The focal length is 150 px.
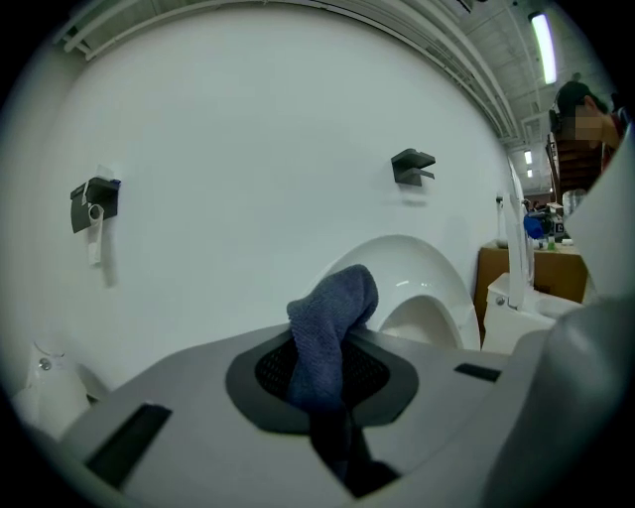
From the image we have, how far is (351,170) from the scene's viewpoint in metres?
0.433

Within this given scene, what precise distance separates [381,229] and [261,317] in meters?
0.461

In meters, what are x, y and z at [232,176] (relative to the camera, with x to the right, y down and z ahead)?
(-0.221, -0.197, 0.335)

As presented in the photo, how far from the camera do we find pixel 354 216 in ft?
1.459

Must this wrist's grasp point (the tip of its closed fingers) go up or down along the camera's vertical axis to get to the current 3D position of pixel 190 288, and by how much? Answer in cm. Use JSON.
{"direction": "down", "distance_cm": 4.4}

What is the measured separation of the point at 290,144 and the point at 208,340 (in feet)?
2.012

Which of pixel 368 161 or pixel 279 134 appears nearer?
pixel 279 134

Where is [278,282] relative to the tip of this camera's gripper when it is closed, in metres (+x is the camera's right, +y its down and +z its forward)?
(-0.114, 0.029, 0.280)

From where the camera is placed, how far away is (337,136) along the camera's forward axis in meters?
0.412

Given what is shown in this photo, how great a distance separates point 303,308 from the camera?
84 millimetres

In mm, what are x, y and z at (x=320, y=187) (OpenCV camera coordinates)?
(10, -185, 407)

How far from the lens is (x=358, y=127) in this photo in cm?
43.2

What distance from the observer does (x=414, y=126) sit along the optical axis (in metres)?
0.521

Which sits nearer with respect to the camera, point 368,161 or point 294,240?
point 294,240

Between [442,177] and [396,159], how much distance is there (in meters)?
0.375

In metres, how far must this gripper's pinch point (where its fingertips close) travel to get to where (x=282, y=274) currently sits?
0.300

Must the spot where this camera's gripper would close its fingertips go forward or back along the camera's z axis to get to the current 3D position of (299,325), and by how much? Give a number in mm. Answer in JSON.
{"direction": "back", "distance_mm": 32}

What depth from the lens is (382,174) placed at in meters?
0.469

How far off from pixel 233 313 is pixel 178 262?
20.1cm

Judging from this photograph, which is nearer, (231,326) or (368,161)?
(231,326)

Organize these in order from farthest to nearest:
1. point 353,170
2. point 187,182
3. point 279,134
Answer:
point 353,170, point 279,134, point 187,182

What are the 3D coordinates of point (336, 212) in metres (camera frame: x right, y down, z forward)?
(0.056, -0.114, 0.426)

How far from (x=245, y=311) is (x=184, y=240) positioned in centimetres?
24.8

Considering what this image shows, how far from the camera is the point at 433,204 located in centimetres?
56.4

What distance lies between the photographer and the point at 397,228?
19.68 inches

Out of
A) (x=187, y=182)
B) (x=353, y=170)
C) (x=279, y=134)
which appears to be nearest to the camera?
(x=187, y=182)

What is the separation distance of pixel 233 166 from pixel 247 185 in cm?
6.8
